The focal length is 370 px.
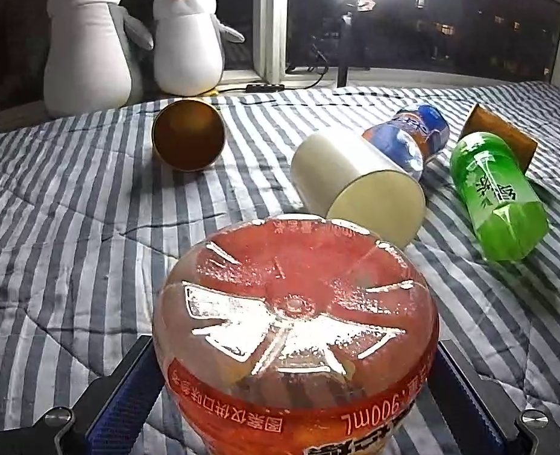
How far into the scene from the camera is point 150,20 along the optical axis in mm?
591

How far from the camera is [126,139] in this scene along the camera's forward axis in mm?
444

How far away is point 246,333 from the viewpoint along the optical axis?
3.59 inches

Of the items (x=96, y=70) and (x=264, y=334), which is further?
(x=96, y=70)

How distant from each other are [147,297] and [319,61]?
588 mm

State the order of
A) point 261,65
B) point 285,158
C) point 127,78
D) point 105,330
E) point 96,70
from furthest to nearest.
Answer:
1. point 261,65
2. point 127,78
3. point 96,70
4. point 285,158
5. point 105,330

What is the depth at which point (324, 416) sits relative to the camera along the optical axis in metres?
0.074

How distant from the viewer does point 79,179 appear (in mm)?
364

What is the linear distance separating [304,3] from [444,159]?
0.453 meters

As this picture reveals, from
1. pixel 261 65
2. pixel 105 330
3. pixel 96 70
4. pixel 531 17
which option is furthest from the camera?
pixel 531 17

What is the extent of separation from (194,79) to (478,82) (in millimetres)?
705

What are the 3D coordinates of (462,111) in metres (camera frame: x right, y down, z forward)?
(0.318, -0.207, 0.574)

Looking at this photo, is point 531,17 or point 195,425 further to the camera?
point 531,17

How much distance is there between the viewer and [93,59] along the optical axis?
49.3 cm

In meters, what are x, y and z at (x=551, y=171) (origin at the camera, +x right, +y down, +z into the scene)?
(0.362, -0.078, 0.396)

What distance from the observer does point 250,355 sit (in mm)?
85

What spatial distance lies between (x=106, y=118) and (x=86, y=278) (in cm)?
35.6

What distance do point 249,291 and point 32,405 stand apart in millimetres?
163

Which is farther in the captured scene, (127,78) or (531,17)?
(531,17)

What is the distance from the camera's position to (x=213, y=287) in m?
0.106

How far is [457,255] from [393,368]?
21.6 centimetres

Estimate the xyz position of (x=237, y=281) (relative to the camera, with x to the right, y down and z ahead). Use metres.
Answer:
(-0.013, 0.016, 0.108)

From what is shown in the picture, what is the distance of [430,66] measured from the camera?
2.617 ft
